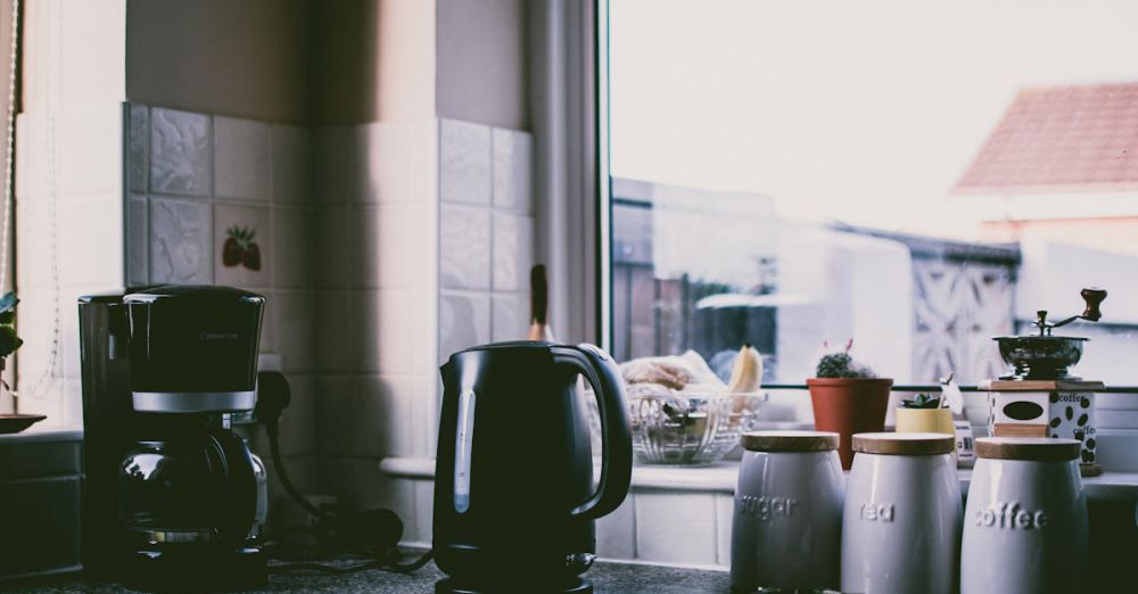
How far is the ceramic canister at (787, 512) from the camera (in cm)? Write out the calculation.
Opposite edges: (787, 431), (787, 593)
True size ≈ 17.8 cm
Size in the image = 593 - 431 = 162 px
Focal length ≈ 1290 px
Depth = focal length · true size / size in the image = 1290 · 17.8 / 162 = 141.7 cm
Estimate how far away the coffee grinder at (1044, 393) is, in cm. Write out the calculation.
Opposite edges: (1091, 288), (1085, 476)
True size ≈ 22.1 cm
Size in the image = √((1091 - 1085)² + (476 - 288)²) = 188 px
Depth = focal length · true size / size in the image = 1290 · 22.1 / 188 = 151.6 cm
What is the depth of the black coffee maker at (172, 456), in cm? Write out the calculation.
Opposite edges: (170, 285), (174, 591)
True size ≈ 35.9 cm
Size in the image = √((174 - 170)² + (591 - 285)²) = 306 px
Depth = focal length · true size / size in the image = 1290 · 35.9 / 306 = 151.3 cm
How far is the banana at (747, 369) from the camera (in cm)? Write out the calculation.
Opposite edges: (753, 345), (741, 393)
True size ≈ 6.9 cm
Size in the image = √((753 - 741)² + (393 - 345)²) = 49 px
Depth = focal length · true size / size in the image = 1290 · 6.9 / 49 = 181.7 cm
